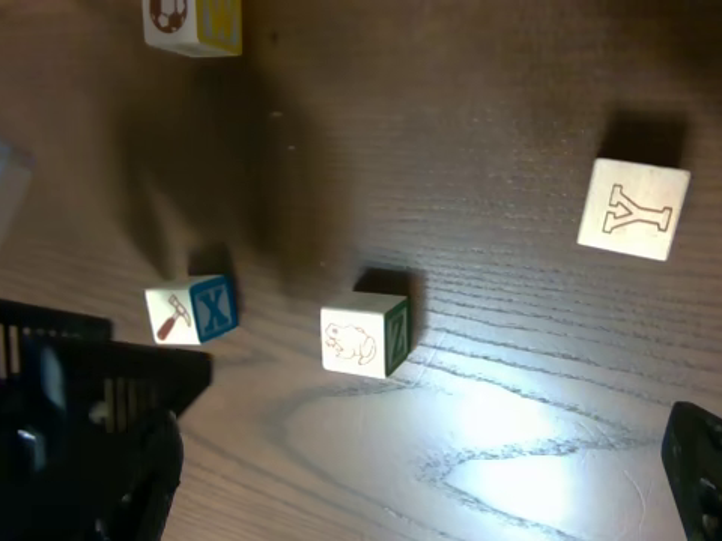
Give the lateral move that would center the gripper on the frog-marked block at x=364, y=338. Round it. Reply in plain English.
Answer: It comes to 2 cm left.
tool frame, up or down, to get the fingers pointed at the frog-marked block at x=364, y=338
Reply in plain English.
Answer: For pointing at the frog-marked block at x=364, y=338, the required vertical shift in the gripper's own frame is down.
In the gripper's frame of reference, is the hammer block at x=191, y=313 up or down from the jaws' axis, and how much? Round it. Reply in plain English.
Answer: In gripper coordinates, the vertical correction needed to align with the hammer block at x=191, y=313 is 5 cm down.
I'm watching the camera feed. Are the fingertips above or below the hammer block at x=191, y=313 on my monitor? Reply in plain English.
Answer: In the picture, the fingertips are below the hammer block at x=191, y=313.
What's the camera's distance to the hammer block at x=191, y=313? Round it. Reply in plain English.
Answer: About 24 cm.
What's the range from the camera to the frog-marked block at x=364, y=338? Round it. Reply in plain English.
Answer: The camera is 21 cm from the frog-marked block at x=364, y=338.
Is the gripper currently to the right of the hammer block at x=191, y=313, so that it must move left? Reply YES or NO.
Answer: YES.
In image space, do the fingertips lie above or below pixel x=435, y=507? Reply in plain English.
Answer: The fingertips appear above pixel x=435, y=507 in the photo.
